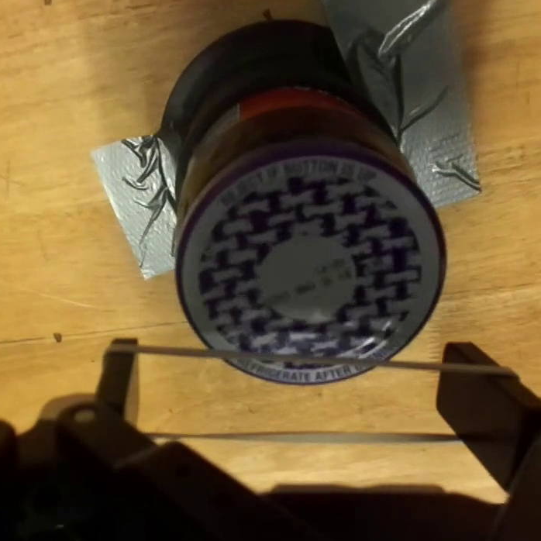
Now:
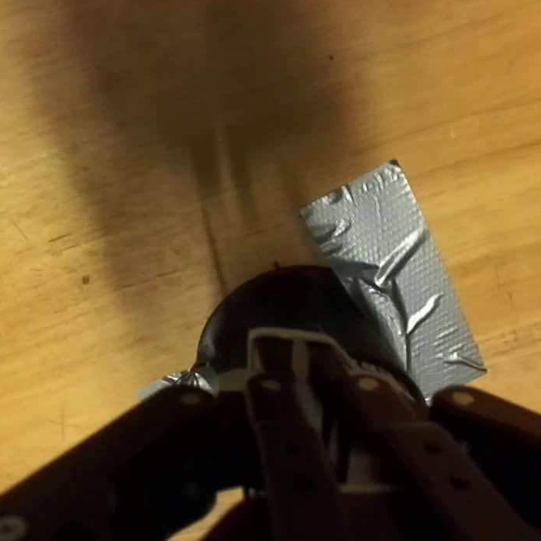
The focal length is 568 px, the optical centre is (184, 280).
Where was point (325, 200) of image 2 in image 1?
out of view
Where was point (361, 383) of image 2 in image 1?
on the gripper
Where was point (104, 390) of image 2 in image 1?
[56, 145]
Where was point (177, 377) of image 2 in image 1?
[137, 141]
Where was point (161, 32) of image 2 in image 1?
out of view
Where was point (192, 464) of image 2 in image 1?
on the gripper
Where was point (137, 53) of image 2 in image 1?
out of view
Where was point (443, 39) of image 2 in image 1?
out of view
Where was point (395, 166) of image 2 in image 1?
out of view
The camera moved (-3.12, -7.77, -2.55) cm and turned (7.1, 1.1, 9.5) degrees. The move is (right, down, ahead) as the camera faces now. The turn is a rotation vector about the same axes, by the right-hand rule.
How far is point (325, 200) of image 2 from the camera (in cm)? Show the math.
In image 1: out of view, so can't triangulate
Depth by eye: about 26.6 cm
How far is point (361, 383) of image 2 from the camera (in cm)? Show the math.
In image 1: it moves with the camera, so can't triangulate
Depth by eye: about 12.9 cm
